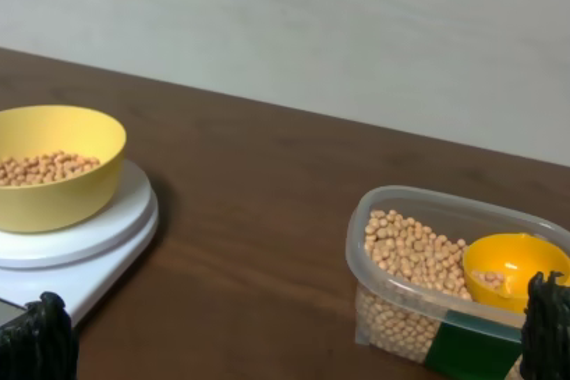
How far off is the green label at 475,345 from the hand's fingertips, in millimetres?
207 millimetres.
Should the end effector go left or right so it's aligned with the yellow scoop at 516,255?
Right.
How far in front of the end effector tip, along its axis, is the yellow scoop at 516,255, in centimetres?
19.3 centimetres.
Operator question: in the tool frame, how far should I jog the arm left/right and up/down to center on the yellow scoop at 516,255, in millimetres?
Right: 160 millimetres, down: 112 millimetres.
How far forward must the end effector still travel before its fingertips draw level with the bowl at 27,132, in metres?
0.255 metres.
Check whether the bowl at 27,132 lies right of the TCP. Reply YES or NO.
NO.
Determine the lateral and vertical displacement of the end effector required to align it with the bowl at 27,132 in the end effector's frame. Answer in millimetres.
Left: 202 millimetres, down: 44 millimetres.
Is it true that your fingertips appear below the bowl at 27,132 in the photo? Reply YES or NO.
YES.
